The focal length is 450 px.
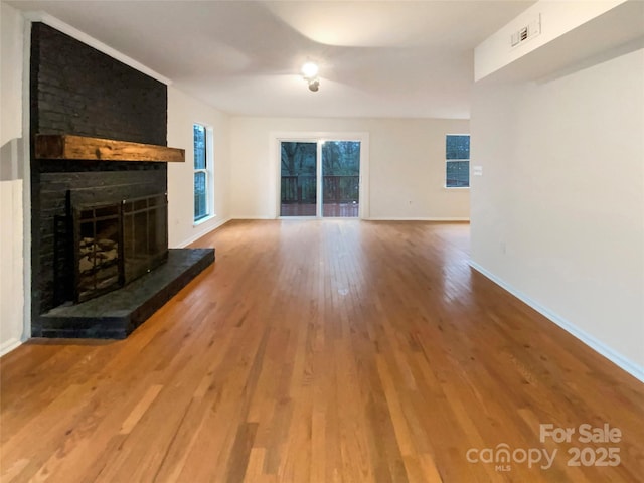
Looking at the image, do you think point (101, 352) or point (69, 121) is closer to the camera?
point (101, 352)

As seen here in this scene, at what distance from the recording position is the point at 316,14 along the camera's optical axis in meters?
3.12

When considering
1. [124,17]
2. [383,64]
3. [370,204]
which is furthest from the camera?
[370,204]

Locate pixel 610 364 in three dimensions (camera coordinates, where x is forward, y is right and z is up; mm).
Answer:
(2711, 1741, -745)

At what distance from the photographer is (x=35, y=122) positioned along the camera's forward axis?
3.03 meters

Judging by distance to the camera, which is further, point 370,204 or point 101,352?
point 370,204

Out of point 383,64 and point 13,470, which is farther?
point 383,64

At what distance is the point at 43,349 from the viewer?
2918mm

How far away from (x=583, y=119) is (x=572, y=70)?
0.40 meters

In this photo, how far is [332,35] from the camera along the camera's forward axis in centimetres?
358

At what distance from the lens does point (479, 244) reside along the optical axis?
5246mm

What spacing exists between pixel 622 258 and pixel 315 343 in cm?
198

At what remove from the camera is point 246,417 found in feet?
6.99

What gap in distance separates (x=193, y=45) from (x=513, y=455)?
383cm

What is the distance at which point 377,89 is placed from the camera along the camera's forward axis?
6.04 m

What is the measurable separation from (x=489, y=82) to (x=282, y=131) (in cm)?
630

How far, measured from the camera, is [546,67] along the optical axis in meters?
3.30

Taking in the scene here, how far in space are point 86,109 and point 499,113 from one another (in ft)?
12.5

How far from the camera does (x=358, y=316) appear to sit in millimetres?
3631

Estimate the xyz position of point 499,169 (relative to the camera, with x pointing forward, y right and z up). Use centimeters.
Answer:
(456, 180, 73)

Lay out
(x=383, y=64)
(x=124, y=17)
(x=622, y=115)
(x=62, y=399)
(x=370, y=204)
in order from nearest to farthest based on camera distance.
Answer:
(x=62, y=399) < (x=622, y=115) < (x=124, y=17) < (x=383, y=64) < (x=370, y=204)

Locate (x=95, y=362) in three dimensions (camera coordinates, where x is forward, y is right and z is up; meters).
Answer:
(2.72, -1.37, -0.73)

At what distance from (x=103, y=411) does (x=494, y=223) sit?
3.97 metres
